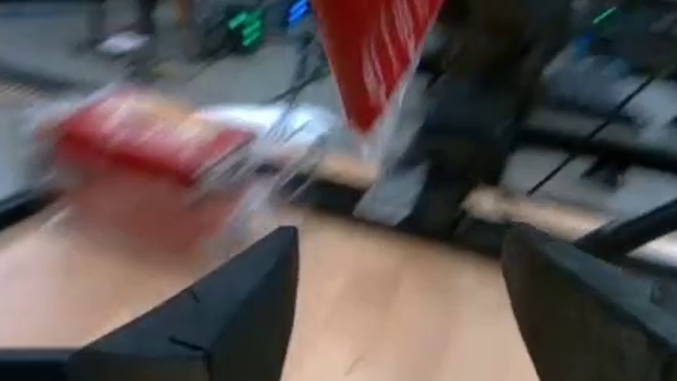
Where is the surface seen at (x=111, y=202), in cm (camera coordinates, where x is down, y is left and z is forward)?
(1.0, 19.7, 43.8)

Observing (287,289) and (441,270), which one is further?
(441,270)

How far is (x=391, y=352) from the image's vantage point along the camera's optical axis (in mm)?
371

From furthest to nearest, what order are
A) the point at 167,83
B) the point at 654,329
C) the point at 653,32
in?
the point at 167,83
the point at 653,32
the point at 654,329

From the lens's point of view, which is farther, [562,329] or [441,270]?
[441,270]

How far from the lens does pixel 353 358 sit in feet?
1.188

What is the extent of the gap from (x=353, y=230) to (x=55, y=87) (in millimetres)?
3630

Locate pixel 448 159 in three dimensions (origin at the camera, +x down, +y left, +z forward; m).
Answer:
(-0.031, -0.110, 0.492)

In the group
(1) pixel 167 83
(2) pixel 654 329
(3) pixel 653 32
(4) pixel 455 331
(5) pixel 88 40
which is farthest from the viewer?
(5) pixel 88 40

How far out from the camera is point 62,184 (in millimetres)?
451

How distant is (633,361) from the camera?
63mm

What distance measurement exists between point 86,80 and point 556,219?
388.5cm

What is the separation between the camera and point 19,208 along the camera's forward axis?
0.460 m

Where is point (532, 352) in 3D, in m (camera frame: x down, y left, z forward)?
(0.030, -0.036, 0.092)

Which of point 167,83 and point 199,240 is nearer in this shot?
point 199,240

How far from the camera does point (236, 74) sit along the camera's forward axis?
4388mm

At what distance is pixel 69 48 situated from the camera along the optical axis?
4419 millimetres

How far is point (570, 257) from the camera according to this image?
8.4 cm

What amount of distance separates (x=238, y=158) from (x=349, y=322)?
16.4cm

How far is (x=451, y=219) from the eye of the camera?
506 mm

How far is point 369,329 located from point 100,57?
457.3 centimetres

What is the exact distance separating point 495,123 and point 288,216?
9.02 inches

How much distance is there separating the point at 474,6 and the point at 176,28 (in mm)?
4898
